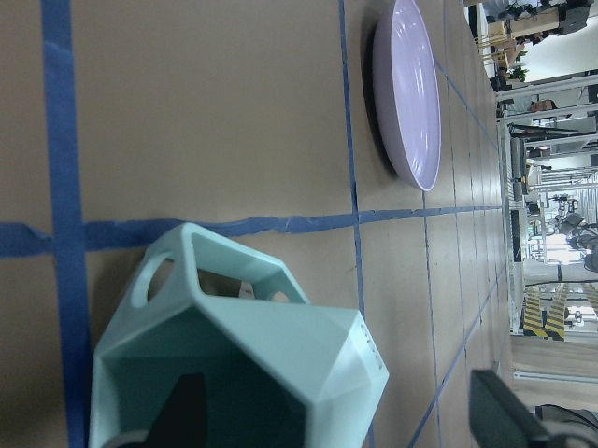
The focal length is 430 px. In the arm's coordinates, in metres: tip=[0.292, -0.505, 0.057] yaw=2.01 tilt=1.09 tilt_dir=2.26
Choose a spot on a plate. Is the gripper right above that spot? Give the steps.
Plate: pixel (405, 88)
Where the gripper would land: (335, 380)
Gap right in the image: about 0.319 m
Gap up in the image: about 0.246 m
Image right, in the arm's axes = (cos(yaw), sin(yaw)) = (cos(2.01), sin(2.01)) = (-0.425, 0.905)
Image up, in the arm's axes = (-sin(yaw), cos(yaw)) = (-0.905, -0.425)
Move = gap right * image right + gap up * image up = 0.319 * (-0.425, 0.905) + 0.246 * (-0.905, -0.425) = (-0.358, 0.184) m
Goal = tip + move = (0.292, -0.505) + (-0.358, 0.184) = (-0.066, -0.321) m
Length of the move = sqrt((-0.358)^2 + 0.184^2) = 0.403 m
Lined up (within 0.02 m)? 0.403 >= 0.02, so no
